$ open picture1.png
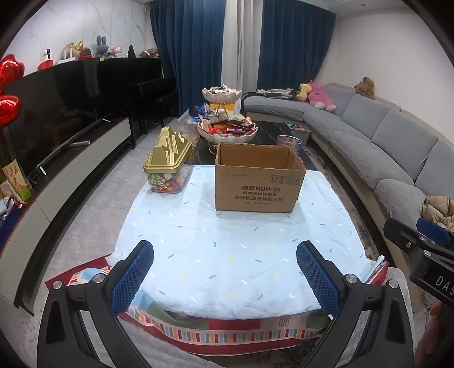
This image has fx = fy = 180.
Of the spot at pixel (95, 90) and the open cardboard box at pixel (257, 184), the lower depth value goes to the open cardboard box at pixel (257, 184).
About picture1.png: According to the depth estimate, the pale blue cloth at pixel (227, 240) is 43.0 centimetres from the camera.
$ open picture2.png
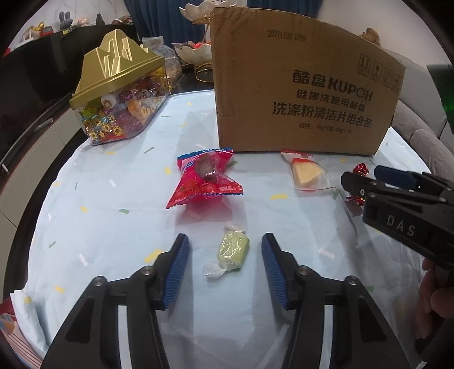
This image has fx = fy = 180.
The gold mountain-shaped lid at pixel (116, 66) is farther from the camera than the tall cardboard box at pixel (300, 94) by 3.0 centimetres.
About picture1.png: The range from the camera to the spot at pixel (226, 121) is 80.8 centimetres.
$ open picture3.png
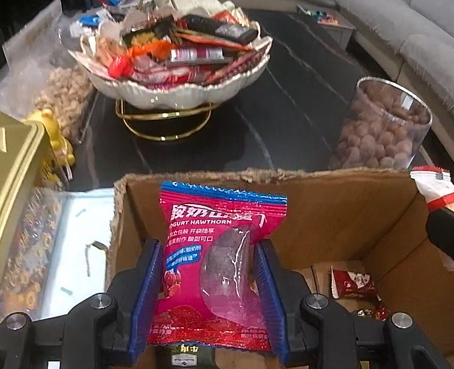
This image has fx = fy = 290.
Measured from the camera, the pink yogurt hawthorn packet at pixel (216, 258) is 10.1 centimetres away.
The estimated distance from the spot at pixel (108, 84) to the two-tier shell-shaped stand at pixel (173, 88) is 8.1 centimetres.
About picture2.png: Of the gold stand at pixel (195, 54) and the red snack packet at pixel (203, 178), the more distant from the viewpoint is the gold stand.
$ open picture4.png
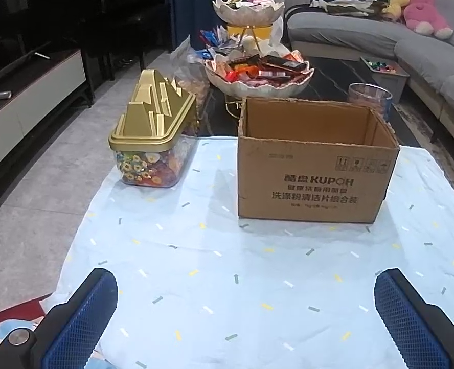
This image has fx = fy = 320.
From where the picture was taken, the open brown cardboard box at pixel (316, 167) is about 42.9 centimetres away.
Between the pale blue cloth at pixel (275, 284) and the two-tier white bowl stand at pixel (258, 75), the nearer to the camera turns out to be the pale blue cloth.
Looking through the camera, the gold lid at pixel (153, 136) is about 52.4 centimetres away.
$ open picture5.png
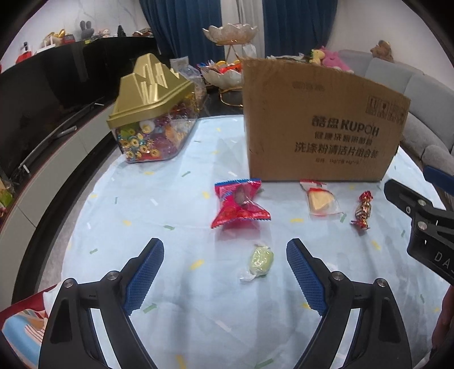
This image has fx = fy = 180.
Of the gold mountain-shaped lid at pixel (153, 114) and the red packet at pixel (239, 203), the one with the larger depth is the gold mountain-shaped lid.
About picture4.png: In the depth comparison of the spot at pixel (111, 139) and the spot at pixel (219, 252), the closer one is the spot at pixel (219, 252).
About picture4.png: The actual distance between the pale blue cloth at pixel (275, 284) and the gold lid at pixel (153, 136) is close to 31.2 centimetres.
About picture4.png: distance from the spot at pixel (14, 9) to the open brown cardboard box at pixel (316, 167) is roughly 189.8 centimetres
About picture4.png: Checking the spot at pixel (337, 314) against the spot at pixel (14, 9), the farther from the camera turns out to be the spot at pixel (14, 9).
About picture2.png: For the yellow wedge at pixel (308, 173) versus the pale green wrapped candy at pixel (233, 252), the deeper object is the yellow wedge.
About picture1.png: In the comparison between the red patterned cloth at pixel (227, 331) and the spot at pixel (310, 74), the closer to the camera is the red patterned cloth at pixel (227, 331).
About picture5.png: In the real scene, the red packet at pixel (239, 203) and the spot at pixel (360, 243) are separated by 14.8 centimetres, point to point.
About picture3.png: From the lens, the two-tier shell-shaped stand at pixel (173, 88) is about 30.3 centimetres away.
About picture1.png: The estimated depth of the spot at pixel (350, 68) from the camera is 160.6 centimetres.
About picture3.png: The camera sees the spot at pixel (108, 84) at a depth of 30.7 centimetres.
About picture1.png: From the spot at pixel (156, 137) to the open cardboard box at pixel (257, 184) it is 199.6 centimetres.
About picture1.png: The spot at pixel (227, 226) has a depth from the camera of 46.6 centimetres.
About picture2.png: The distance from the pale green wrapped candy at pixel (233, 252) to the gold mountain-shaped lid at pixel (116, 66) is 27.3 centimetres.
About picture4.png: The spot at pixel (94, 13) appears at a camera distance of 152.8 centimetres.
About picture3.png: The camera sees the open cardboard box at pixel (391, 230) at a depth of 24.4 centimetres.
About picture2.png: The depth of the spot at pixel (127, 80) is 17.3 centimetres.
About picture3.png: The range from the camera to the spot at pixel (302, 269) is 28.5 centimetres.
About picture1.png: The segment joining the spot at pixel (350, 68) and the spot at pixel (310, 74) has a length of 73.7 centimetres.
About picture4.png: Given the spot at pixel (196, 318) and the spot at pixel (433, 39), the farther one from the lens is the spot at pixel (433, 39).
